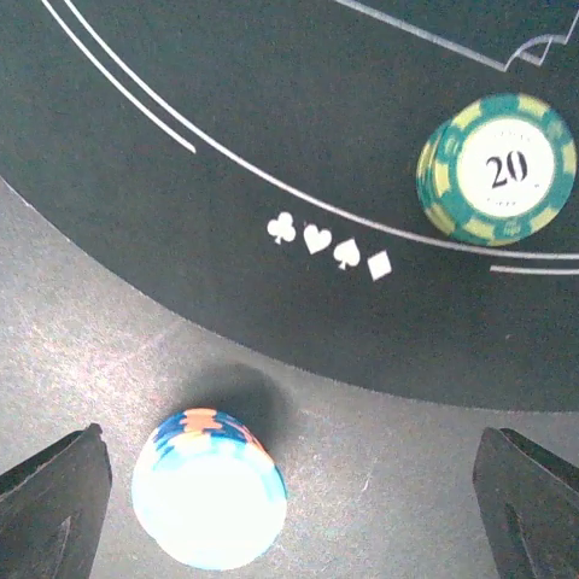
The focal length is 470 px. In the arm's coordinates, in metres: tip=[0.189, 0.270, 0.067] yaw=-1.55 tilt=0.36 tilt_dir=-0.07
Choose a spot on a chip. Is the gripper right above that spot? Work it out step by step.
Chip: at (206, 485)
Where the gripper would land: (285, 375)
Error right in the image ≈ -0.021 m
Error up in the image ≈ -0.021 m
Image right, in the arm's axes = (cos(yaw), sin(yaw)) = (cos(-1.55), sin(-1.55)) = (0.021, -1.000)
Image up, in the arm's axes = (-sin(yaw), cos(yaw)) = (1.000, 0.021)
Move = error right · image right + error up · image up = -0.021 · (0.021, -1.000) + (-0.021) · (1.000, 0.021) = (-0.021, 0.021) m
New position = tip + move = (0.189, 0.270) + (-0.021, 0.021) = (0.168, 0.291) m
Distance to move = √((-0.021)² + 0.021²) = 0.030 m
Lined up (within 0.02 m)? 0.030 ≥ 0.02, so no
